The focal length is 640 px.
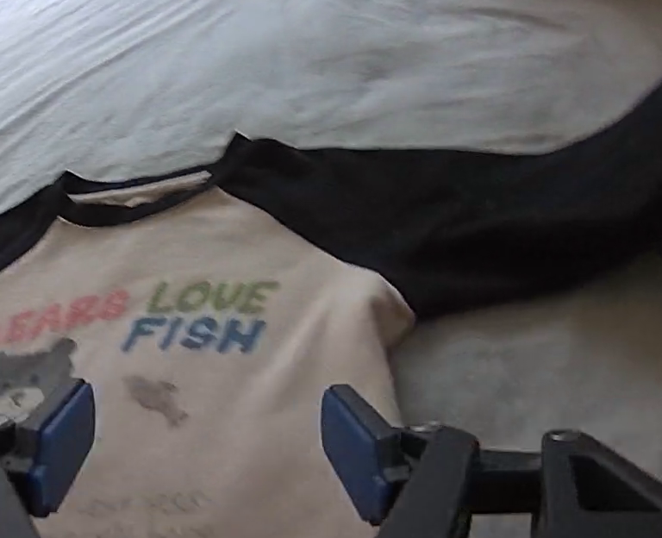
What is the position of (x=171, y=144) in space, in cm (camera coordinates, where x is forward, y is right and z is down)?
(51.7, -13.1, -10.4)

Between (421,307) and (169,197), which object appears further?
(169,197)

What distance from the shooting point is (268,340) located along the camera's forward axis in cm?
33.1

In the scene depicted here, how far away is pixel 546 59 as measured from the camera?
49.0cm

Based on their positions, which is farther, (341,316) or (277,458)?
(341,316)

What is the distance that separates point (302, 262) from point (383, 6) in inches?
15.34

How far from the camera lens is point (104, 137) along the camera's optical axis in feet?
1.81

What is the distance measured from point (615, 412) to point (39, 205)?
42.3cm

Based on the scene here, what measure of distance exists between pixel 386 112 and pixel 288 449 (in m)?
0.29

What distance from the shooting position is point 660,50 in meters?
0.47

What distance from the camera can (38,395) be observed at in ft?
1.07

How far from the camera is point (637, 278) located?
31.7cm

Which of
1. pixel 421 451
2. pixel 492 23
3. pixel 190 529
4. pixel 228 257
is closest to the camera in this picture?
pixel 421 451

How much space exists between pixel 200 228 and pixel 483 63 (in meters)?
0.28

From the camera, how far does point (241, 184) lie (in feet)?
1.42

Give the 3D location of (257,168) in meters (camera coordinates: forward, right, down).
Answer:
(0.442, -0.051, -0.070)

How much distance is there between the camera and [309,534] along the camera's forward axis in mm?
239

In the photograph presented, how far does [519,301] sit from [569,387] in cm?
5.9

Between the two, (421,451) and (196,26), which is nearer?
(421,451)

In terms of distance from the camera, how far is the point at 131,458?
283 millimetres

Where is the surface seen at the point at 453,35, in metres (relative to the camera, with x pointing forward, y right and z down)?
(0.557, 0.119, -0.210)

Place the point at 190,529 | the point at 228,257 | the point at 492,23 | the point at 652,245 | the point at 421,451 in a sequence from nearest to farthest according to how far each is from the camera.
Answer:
the point at 421,451 < the point at 190,529 < the point at 652,245 < the point at 228,257 < the point at 492,23

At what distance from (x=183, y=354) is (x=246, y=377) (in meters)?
0.04
